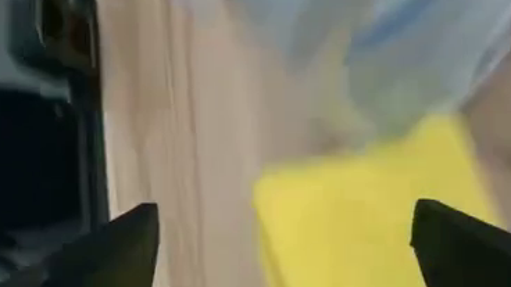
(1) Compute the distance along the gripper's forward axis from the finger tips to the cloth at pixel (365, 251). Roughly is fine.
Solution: ~3 inches.
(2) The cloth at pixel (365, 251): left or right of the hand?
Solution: Right.
